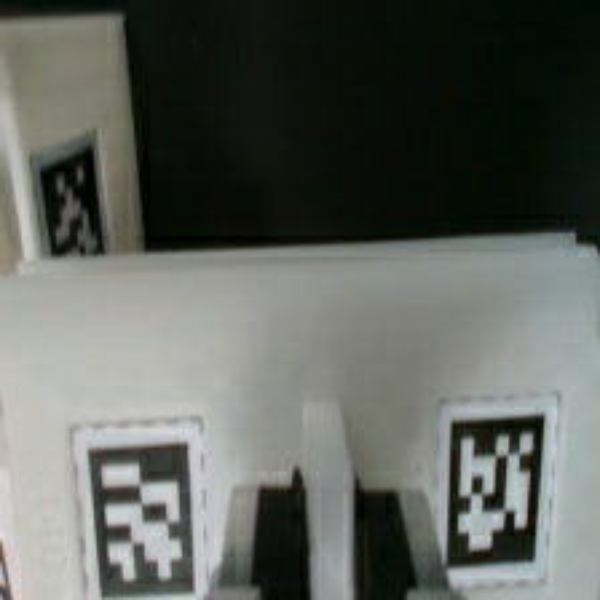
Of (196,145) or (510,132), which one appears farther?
(196,145)

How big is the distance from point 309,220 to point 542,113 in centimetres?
7.0

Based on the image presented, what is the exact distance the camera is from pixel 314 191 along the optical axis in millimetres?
139

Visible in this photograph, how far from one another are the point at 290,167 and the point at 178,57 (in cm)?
4.3

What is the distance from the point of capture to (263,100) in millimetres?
137

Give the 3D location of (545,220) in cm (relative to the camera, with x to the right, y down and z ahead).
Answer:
(7.0, -1.2, 12.4)

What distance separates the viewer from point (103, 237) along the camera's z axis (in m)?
0.140

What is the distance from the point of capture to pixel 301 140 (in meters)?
0.137

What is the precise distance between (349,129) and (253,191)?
0.035m

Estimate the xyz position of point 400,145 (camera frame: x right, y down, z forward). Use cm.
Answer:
(2.9, -2.6, 12.9)

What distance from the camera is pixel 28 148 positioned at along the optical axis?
0.115 m

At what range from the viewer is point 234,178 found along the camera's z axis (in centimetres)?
14.6

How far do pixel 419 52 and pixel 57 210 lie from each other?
108mm

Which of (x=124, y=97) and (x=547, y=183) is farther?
(x=124, y=97)

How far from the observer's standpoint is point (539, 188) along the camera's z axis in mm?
122

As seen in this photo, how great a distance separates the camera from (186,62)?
14.2 centimetres

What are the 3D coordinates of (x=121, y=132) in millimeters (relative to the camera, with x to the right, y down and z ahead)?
(-63, -32, 147)

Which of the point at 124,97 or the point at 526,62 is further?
the point at 124,97

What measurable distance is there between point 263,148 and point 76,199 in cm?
5.8

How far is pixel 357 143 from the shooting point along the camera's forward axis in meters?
0.132

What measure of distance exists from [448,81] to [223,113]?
71 millimetres
